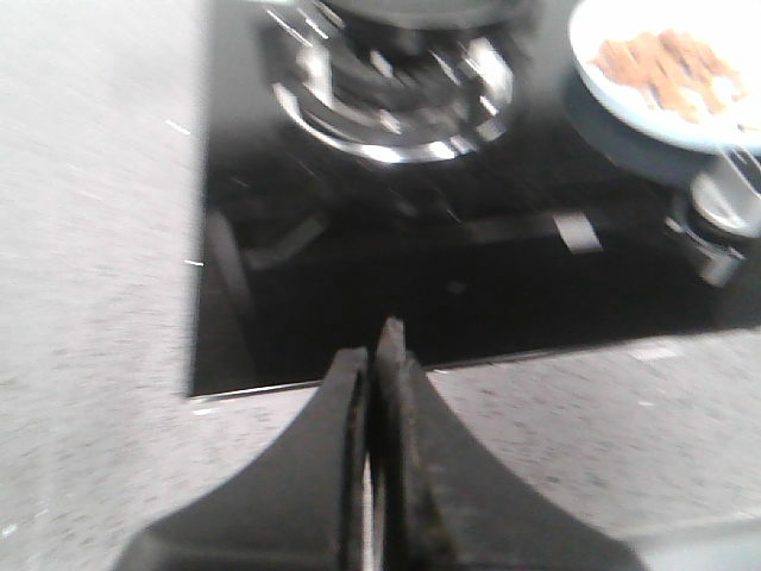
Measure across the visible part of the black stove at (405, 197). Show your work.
True size ~ 30.4 cm
Edge pixels: (205, 197), (691, 197)
Apparent size = 691 - 205 = 486 px
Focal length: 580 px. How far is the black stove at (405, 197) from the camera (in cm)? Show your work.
Distance = focal length * true size / apparent size = 580 * 30.4 / 486 = 36.3 cm
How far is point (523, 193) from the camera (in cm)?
36.7
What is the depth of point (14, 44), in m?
0.483
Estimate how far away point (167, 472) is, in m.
0.263
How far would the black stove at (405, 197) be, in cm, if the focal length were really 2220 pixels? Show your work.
Distance = focal length * true size / apparent size = 2220 * 30.4 / 486 = 138.9 cm
